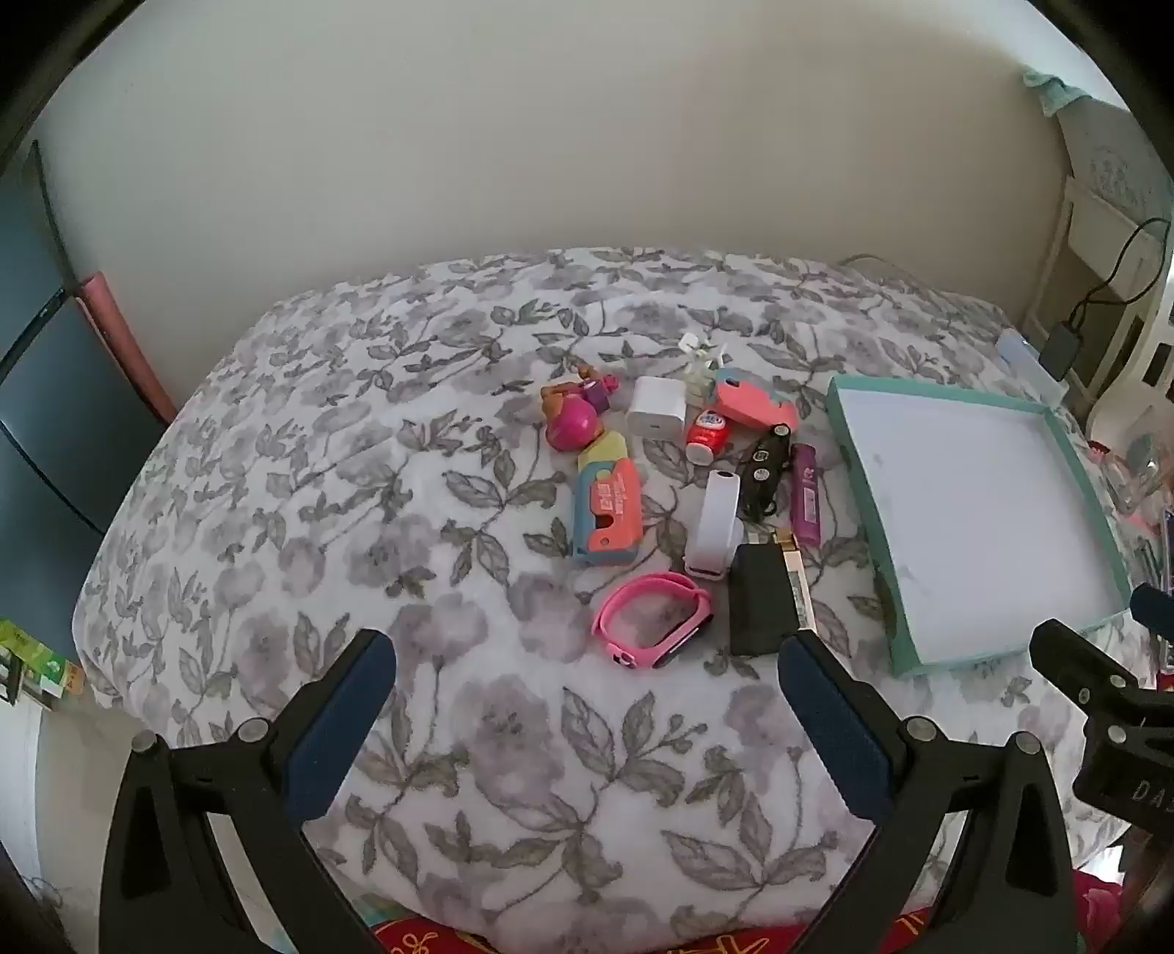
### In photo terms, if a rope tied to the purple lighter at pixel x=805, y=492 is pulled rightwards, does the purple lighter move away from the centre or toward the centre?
Away from the centre.

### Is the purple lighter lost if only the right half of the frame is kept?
No.

